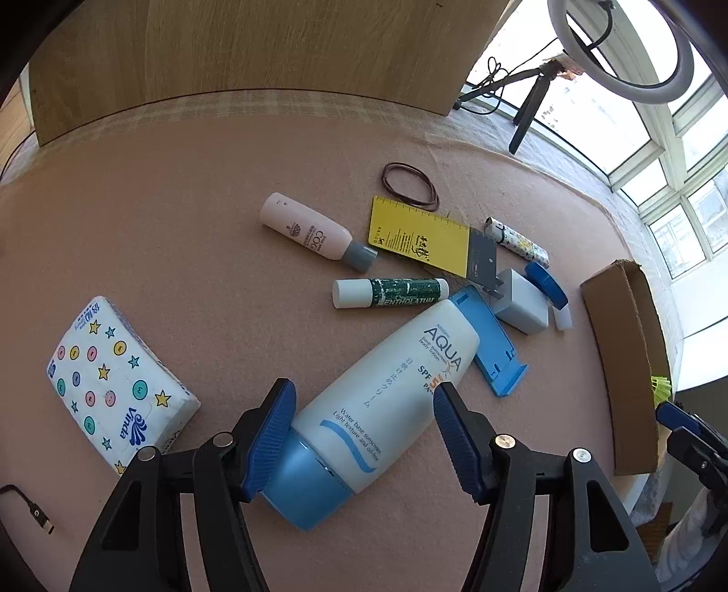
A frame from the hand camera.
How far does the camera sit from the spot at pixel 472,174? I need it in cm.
~26.1 cm
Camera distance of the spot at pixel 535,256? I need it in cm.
~23.0 cm
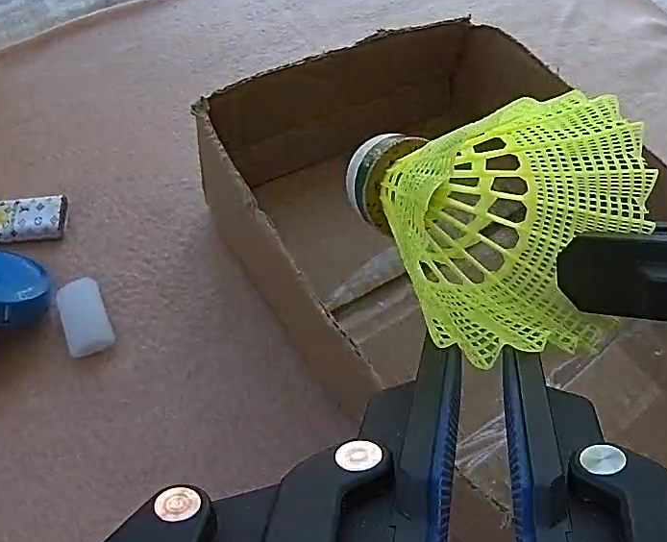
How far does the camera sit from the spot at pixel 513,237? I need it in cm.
~12.7 cm
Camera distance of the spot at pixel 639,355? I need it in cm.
~24.9 cm
